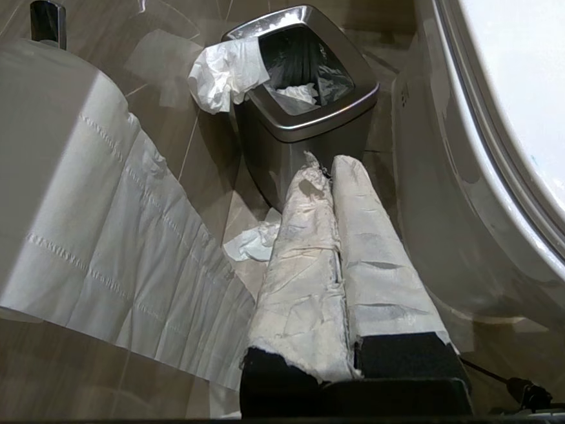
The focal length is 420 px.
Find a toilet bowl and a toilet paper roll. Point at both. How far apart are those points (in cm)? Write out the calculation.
Toilet bowl: pixel (547, 101), depth ≈ 35.8 cm
Toilet paper roll: pixel (42, 224), depth ≈ 14.8 cm
Offset in the image plane ≈ 32.4 cm
Depth offset = 35.8 - 14.8 = 21.0 cm
Distance = √(offset in the image plane² + depth offset²) = √(32.4² + 21.0²) = 38.6 cm
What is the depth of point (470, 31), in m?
0.40
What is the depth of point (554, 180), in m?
0.33
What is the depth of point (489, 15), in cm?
40.7
